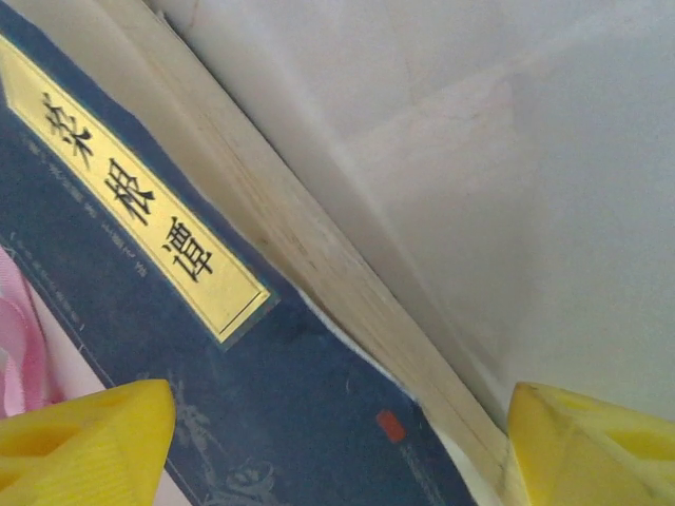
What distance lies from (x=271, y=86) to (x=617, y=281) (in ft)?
0.288

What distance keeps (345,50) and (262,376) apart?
84mm

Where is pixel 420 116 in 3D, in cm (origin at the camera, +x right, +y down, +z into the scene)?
(1.8, -2.9, 8.8)

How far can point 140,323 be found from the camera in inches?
5.24

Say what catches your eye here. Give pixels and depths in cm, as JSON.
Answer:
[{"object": "navy book", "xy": [211, 347], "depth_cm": 11.8}, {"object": "gold title label", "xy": [138, 206], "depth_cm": 11.0}]

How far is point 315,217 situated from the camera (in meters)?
0.103

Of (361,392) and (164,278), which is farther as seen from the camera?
(164,278)

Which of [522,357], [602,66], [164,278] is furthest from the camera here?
[164,278]

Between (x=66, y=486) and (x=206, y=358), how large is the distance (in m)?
0.061

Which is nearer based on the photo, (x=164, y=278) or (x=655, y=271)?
(x=655, y=271)

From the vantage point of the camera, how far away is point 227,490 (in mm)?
146

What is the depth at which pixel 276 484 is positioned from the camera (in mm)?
127

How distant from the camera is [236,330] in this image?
0.358 feet

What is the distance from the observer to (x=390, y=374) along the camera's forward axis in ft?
0.290

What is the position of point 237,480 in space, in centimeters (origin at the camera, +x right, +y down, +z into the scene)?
(-3.3, 7.8, 13.9)

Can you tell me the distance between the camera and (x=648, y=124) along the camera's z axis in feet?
0.232

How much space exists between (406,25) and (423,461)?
0.093 meters

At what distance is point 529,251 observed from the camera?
85mm
